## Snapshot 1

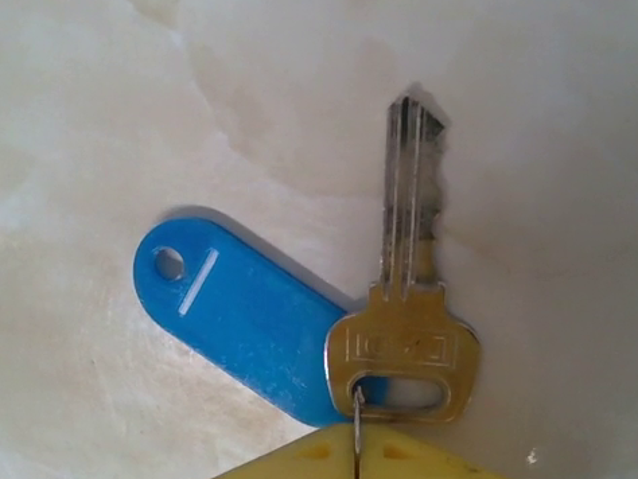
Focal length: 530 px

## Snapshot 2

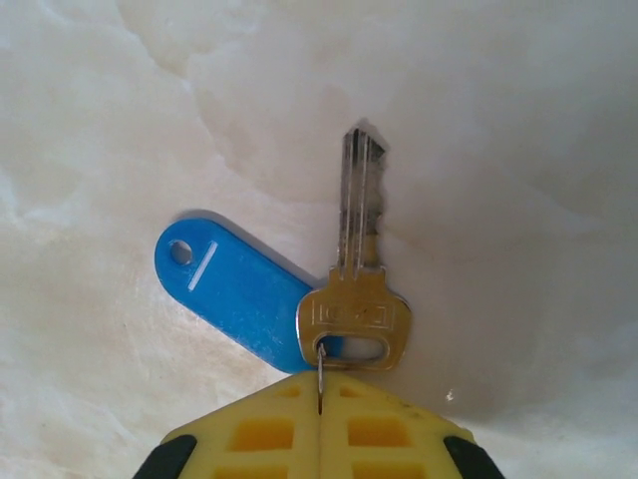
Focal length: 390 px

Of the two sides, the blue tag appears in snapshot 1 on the left.
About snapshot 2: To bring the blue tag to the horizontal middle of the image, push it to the right.
